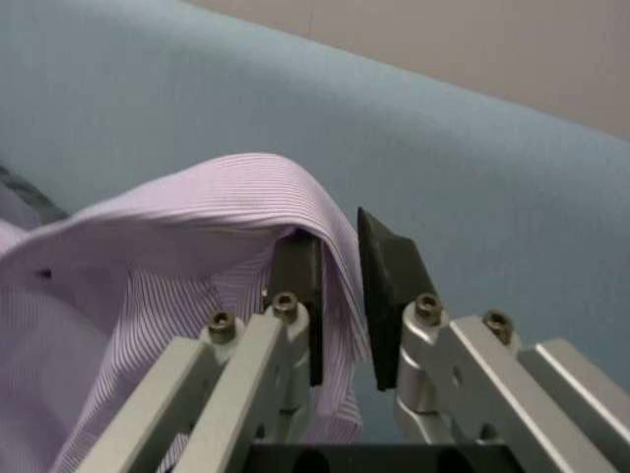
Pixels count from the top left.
Camera distance of the spot at column 577, row 316 (inches)? Answer in JSON.
Answer: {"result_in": 12.7}
What distance is the spot at column 220, row 288 from the camera at (inches)? Answer in JSON.
Answer: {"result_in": 6.2}
Measure how far the spot at column 472, row 295 and the spot at column 603, row 303 are from each other. I need it in inches. Answer in JSON.
Answer: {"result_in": 4.6}
How far is the spot at column 422, row 215 from where the picture was taken (inches)? Answer in JSON.
Answer: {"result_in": 14.5}
How far off is the spot at column 373, row 78 from whoever took this picture (inches)? Answer in JSON.
Answer: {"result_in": 14.9}
Please verify whether the lens is less than 10 inches from the spot at column 206, row 106. Answer in JSON.
Answer: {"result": false}
Find the distance between the spot at column 603, row 303 and the camera. I need it in inches. Answer in JSON.
Answer: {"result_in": 12.2}
What distance separates the spot at column 472, row 295 from the camera (inches)? Answer in JSON.
Answer: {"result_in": 14.3}
